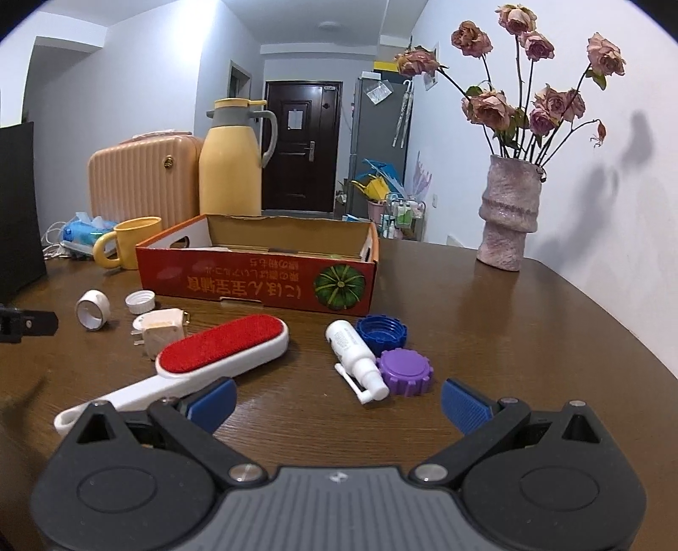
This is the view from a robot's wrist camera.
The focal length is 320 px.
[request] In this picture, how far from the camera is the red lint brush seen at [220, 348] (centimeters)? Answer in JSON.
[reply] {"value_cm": 25}
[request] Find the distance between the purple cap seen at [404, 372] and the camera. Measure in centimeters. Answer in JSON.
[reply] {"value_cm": 26}
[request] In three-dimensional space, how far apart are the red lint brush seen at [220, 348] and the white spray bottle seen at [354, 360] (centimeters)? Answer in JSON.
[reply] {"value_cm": 11}
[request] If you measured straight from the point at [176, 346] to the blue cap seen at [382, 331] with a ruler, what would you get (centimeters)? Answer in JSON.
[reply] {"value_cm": 20}
